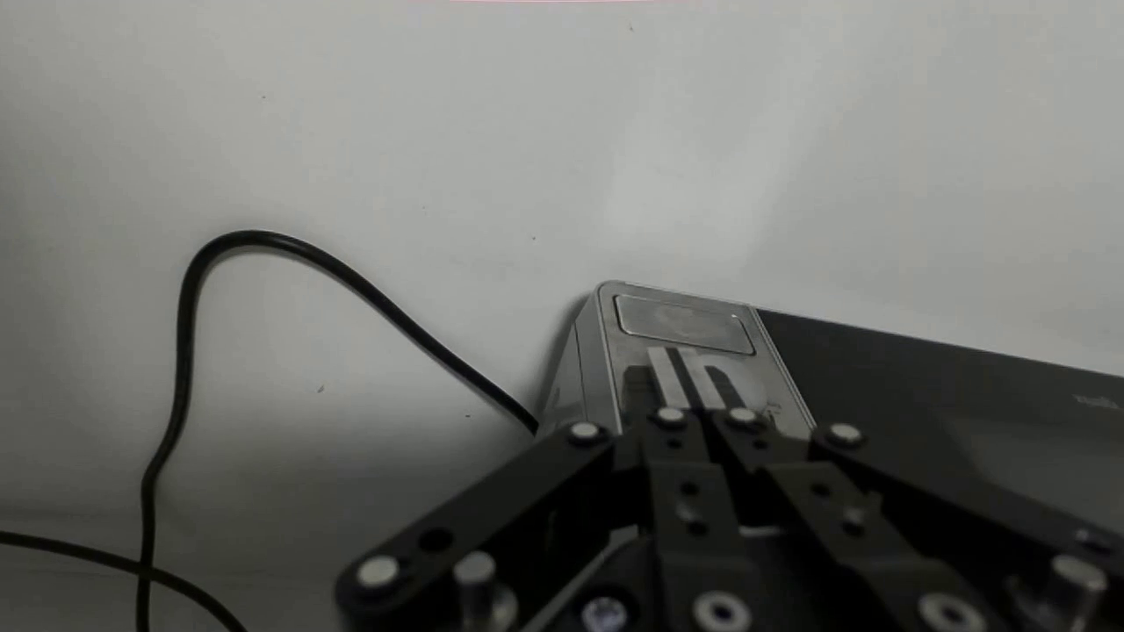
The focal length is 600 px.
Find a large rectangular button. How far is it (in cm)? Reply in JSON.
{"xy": [686, 322], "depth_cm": 25.8}
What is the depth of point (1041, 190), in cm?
27.0
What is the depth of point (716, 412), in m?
0.132
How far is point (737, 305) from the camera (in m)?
0.281
